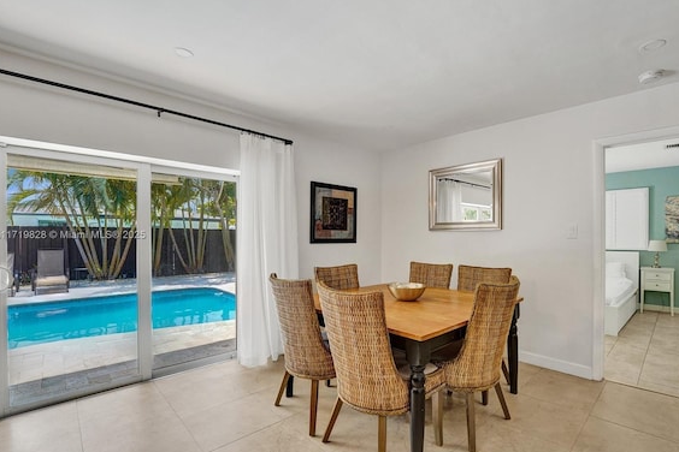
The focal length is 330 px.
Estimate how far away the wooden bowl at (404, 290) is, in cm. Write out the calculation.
Opposite edges: (388, 288), (425, 288)
Real size ≈ 28.1 cm
Size in pixels = 425 - 388 = 37 px
Distance = focal length * real size / size in pixels = 330 * 28.1 / 37 = 250.6 cm
